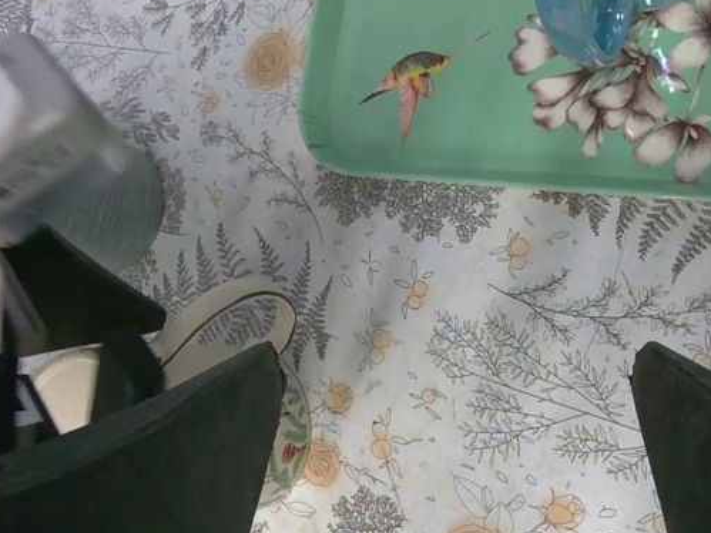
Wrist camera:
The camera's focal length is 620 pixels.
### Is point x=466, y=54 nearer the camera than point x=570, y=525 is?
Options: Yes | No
No

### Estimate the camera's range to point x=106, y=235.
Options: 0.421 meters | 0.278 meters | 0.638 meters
0.421 meters

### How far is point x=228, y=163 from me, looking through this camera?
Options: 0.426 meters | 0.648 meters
0.426 meters

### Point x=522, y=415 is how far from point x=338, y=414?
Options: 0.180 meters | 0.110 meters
0.110 meters

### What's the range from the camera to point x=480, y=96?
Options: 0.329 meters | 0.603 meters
0.329 meters

